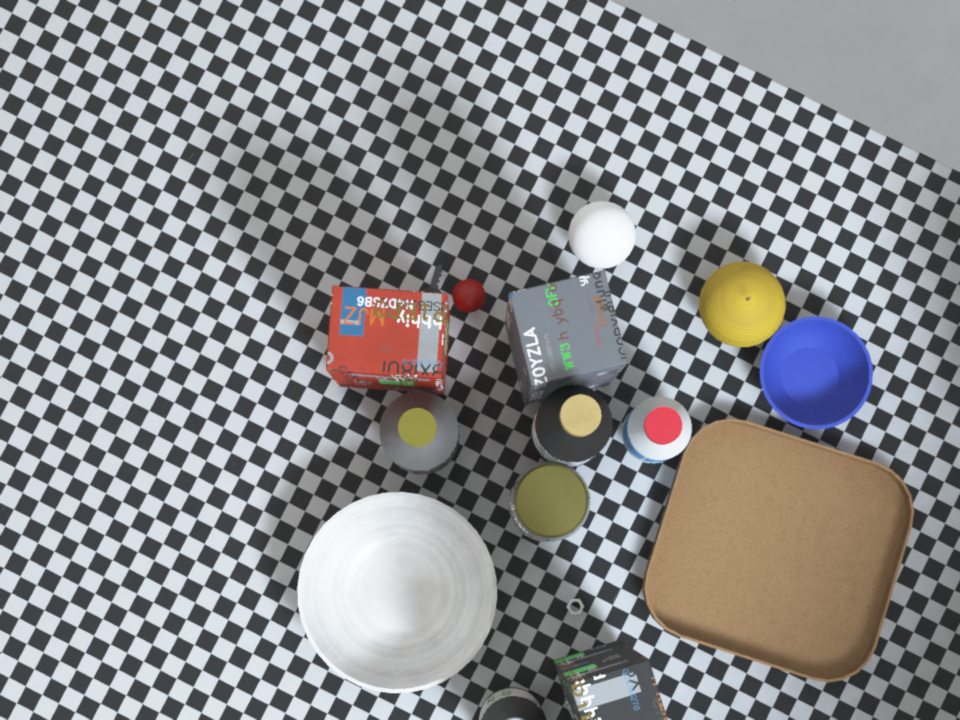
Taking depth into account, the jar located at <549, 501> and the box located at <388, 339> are 0.18 m apart.
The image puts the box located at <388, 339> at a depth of 1.50 m.
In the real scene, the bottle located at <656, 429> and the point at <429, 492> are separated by 0.22 m, point to point.
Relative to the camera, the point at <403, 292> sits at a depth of 1.50 m.
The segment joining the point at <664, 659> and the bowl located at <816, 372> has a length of 0.28 m.
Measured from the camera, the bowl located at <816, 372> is 1.66 m away.
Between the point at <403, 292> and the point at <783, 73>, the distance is 1.19 m.
